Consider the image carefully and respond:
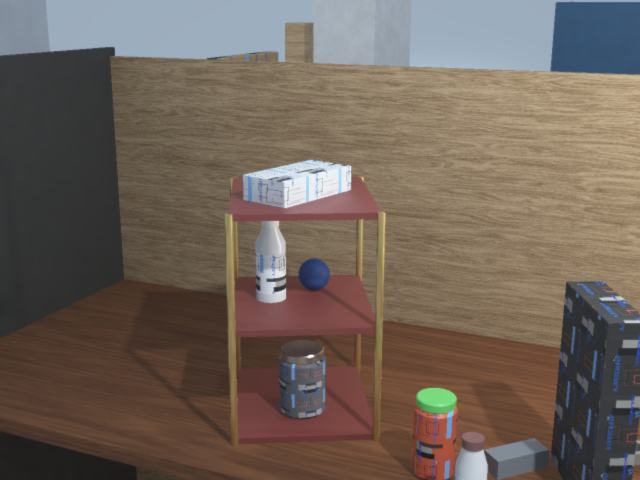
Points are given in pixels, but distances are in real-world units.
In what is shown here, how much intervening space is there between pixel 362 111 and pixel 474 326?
520 millimetres

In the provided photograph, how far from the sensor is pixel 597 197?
164.2 cm

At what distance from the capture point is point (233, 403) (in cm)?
133.9

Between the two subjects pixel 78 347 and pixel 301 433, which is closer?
pixel 301 433

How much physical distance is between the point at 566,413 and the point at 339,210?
0.453 meters

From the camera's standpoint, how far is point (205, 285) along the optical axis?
2070mm

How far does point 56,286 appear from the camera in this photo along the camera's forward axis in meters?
1.930

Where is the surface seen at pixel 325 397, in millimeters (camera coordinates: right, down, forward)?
(9, 271, 1448)

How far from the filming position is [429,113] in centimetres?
173.4

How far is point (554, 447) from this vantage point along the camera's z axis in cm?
130.6

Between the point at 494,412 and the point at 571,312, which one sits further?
the point at 494,412

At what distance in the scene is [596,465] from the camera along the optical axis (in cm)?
114.4

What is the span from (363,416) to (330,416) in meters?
0.056

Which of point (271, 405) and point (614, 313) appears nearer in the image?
point (614, 313)

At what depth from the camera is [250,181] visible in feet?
4.366

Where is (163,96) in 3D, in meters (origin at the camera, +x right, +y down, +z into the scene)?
(-0.368, -0.337, 1.981)

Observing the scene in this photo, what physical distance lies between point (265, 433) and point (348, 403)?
6.92 inches
